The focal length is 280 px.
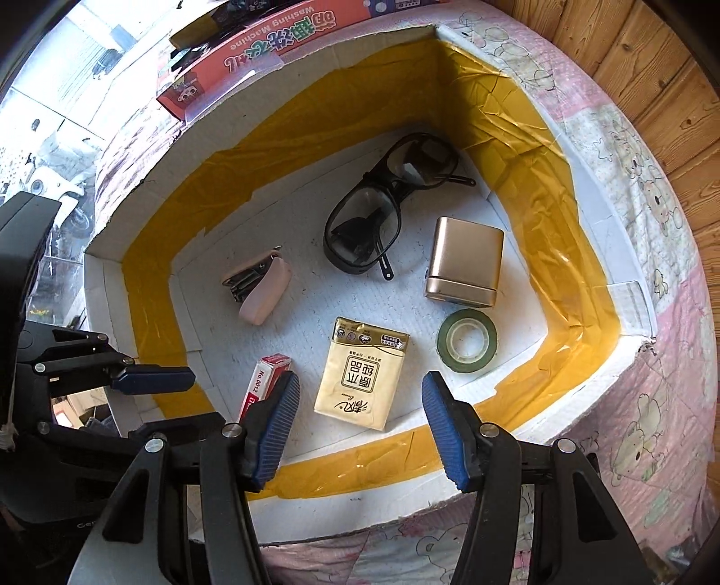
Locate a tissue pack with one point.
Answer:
[362, 378]

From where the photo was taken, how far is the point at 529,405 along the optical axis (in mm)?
118

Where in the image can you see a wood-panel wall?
(666, 68)

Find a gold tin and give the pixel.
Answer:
(466, 261)

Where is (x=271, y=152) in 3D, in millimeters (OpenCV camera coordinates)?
(-65, -112, 175)

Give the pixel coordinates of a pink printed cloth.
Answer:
[653,360]

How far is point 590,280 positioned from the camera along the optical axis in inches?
4.66

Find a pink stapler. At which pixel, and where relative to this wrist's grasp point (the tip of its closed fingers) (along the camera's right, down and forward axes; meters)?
(259, 284), offset (-0.079, -0.053, 0.077)

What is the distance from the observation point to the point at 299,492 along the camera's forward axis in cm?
14.6

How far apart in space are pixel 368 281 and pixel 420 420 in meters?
0.115

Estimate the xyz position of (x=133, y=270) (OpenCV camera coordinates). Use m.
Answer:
(-0.197, -0.030, 0.180)

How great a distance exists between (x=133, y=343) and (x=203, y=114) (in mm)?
167

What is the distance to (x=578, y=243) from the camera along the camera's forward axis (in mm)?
118

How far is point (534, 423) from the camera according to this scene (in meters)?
0.099

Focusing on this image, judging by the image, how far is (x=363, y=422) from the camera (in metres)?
0.187

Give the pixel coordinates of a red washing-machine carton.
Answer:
(252,59)

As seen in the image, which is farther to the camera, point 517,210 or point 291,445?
point 291,445

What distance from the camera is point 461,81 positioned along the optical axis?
12.7cm

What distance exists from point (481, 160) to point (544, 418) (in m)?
0.177

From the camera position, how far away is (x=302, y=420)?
0.718ft

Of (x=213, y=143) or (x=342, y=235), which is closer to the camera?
(x=213, y=143)

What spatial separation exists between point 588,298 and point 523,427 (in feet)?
0.299

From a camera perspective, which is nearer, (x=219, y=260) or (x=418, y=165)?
(x=418, y=165)
